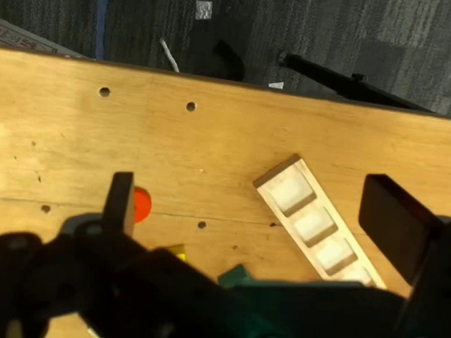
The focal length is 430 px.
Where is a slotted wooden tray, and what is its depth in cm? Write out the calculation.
Location: (339, 231)
Endpoints: (299, 248), (342, 219)
Size in the image = sqrt((342 - 299)^2 + (248 - 219)^2) = 52 px
Real size ≈ 5.4 cm
Depth = focal length * real size / size in the image = 430 * 5.4 / 52 = 44.7 cm
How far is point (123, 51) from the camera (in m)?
1.26
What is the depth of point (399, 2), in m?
1.32
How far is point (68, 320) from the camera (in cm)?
46.5
